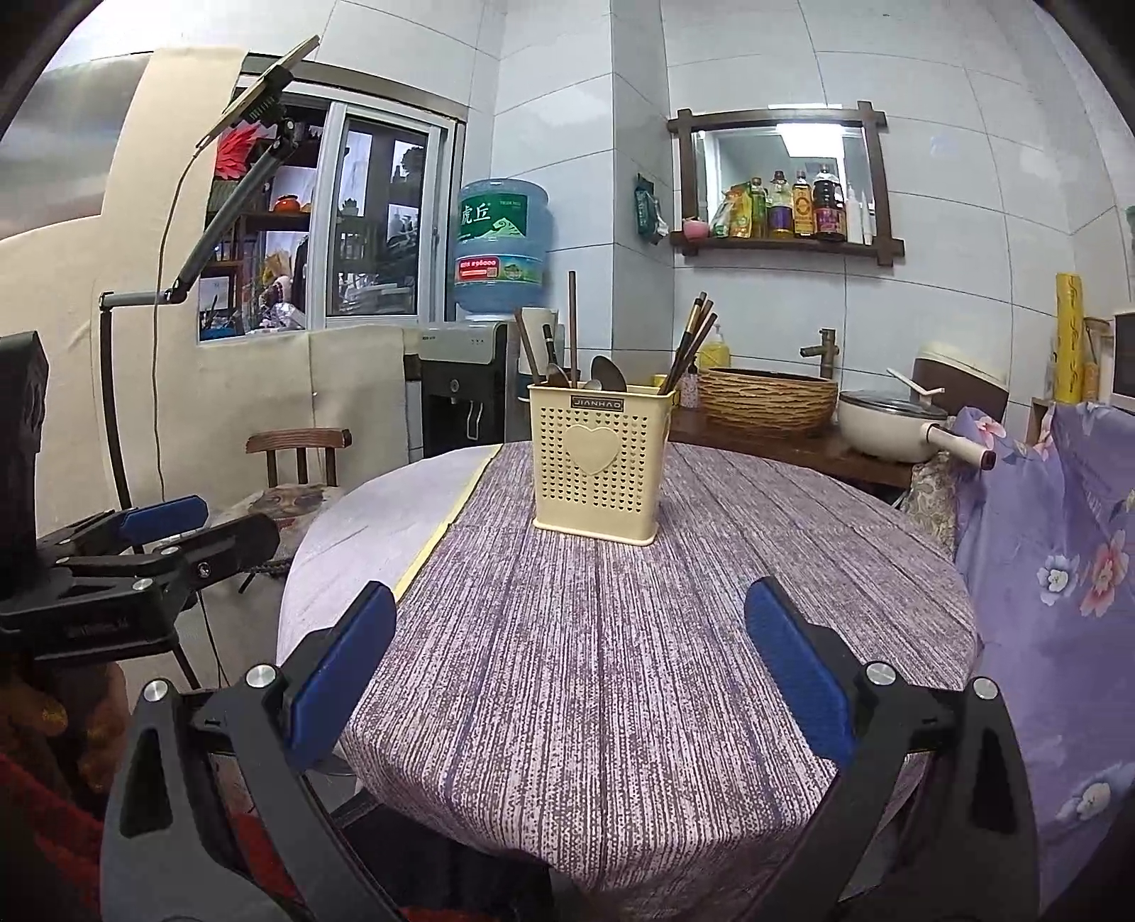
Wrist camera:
Assuming x increases rightward, does the woven basket at (743, 398) have a smaller x-coordinate than the image's centre pixel?
A) no B) yes
Answer: A
If this photo were rotated a quarter turn anticlockwise, which part would the pot at (888, 427) end up in, bottom or top?
A) top B) bottom
Answer: A
